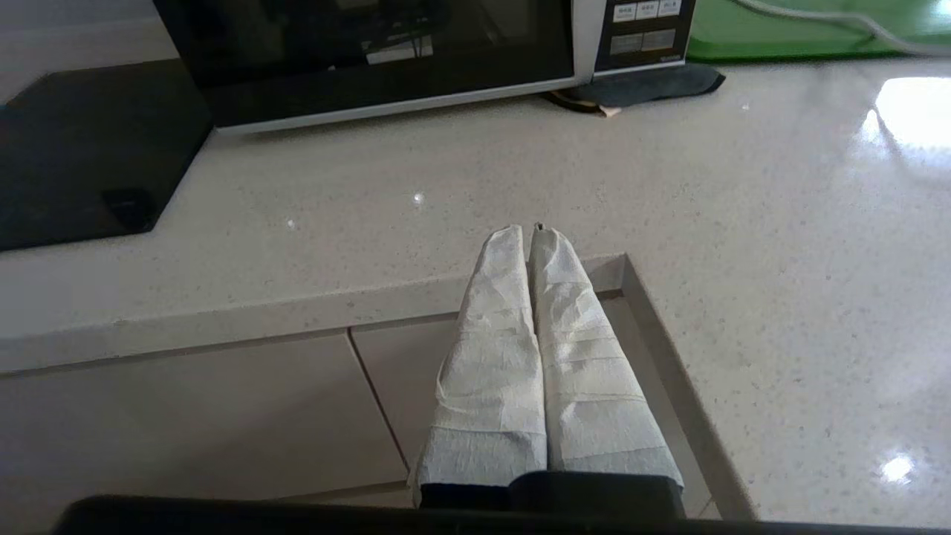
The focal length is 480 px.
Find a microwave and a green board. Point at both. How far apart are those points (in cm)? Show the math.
Microwave: pixel (295, 62), depth ~ 43.8 cm
Green board: pixel (738, 34), depth ~ 56.0 cm
Offset in the image plane ~ 48.7 cm
Depth offset = 56.0 - 43.8 = 12.2 cm
Total distance = sqrt(offset in the image plane**2 + depth offset**2) = sqrt(48.7**2 + 12.2**2) = 50.2 cm
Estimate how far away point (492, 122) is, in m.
0.510
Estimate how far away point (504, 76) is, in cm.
47.4
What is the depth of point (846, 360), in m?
0.273
